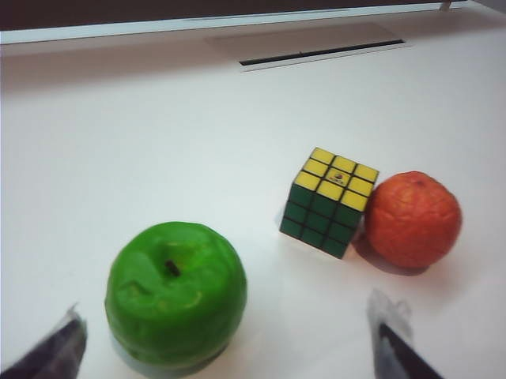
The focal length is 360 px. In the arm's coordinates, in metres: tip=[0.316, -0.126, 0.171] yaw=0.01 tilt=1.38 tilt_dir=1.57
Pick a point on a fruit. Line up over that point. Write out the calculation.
Fruit: pixel (413, 219)
Where the gripper would land: below the image
Error right in the image ≈ 0.125 m
Error up in the image ≈ 0.138 m
Image right, in the arm's axes = (cos(yaw), sin(yaw)) = (cos(0.01), sin(0.01)) = (1.000, 0.010)
Image up, in the arm's axes = (-sin(yaw), cos(yaw)) = (-0.010, 1.000)
Move = error right × image right + error up × image up = 0.125 × (1.000, 0.010) + 0.138 × (-0.010, 1.000) = (0.124, 0.139) m
Target = tip + move = (0.316, -0.126) + (0.124, 0.139) = (0.440, 0.013) m
Length of the move = √(0.124² + 0.139²) = 0.186 m
Lined up to begin with (within 0.02 m)? 0.186 ≥ 0.02, so no
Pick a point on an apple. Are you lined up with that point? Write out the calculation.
Apple: pixel (175, 294)
Where the gripper would land: below the image
Error right in the image ≈ -0.027 m
Error up in the image ≈ 0.054 m
Image right, in the arm's axes = (cos(yaw), sin(yaw)) = (cos(0.01), sin(0.01)) = (1.000, 0.010)
Image up, in the arm's axes = (-sin(yaw), cos(yaw)) = (-0.010, 1.000)
Move = error right × image right + error up × image up = -0.027 × (1.000, 0.010) + 0.054 × (-0.010, 1.000) = (-0.028, 0.054) m
Target = tip + move = (0.316, -0.126) + (-0.028, 0.054) = (0.288, -0.072) m
Length of the move = √((-0.028)² + 0.054²) = 0.061 m
Lined up (within 0.02 m)? 0.061 ≥ 0.02, so no
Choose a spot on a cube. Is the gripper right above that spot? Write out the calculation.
Cube: pixel (330, 201)
Where the gripper would land: below the image
Error right in the image ≈ 0.067 m
Error up in the image ≈ 0.150 m
Image right, in the arm's axes = (cos(yaw), sin(yaw)) = (cos(0.01), sin(0.01)) = (1.000, 0.010)
Image up, in the arm's axes = (-sin(yaw), cos(yaw)) = (-0.010, 1.000)
Move = error right × image right + error up × image up = 0.067 × (1.000, 0.010) + 0.150 × (-0.010, 1.000) = (0.066, 0.151) m
Target = tip + move = (0.316, -0.126) + (0.066, 0.151) = (0.382, 0.025) m
Length of the move = √(0.066² + 0.151²) = 0.165 m
Lined up (within 0.02 m)? 0.165 ≥ 0.02, so no
